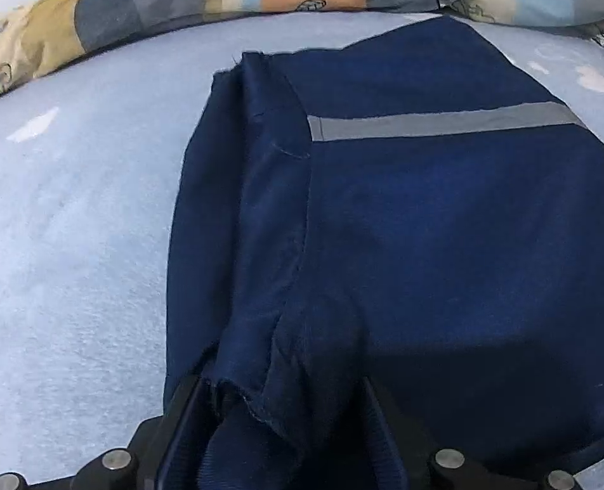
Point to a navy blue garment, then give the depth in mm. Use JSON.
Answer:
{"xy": [429, 224], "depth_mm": 152}

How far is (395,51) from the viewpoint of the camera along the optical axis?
0.259 m

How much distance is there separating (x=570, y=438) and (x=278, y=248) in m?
0.128

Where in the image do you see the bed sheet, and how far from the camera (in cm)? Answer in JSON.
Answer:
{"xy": [4, 263], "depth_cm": 20.8}

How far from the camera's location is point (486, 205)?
15.6 cm

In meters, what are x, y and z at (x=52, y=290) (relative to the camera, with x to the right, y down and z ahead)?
(-0.142, 0.023, 0.189)

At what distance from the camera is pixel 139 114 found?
1.092 feet

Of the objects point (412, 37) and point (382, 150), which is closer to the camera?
point (382, 150)

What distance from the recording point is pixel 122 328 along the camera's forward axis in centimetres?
16.8

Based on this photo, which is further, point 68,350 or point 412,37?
point 412,37

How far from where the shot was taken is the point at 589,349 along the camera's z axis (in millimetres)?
111

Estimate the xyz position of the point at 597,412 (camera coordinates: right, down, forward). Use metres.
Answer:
(0.106, 0.055, 0.098)

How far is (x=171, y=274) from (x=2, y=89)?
2.157 ft

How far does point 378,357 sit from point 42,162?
339mm

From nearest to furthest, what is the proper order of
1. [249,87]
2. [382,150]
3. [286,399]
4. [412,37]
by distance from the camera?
[286,399] → [382,150] → [249,87] → [412,37]

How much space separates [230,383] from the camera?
98 mm

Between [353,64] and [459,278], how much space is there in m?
0.179

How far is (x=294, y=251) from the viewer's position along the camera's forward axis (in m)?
0.141

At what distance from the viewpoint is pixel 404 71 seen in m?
0.237
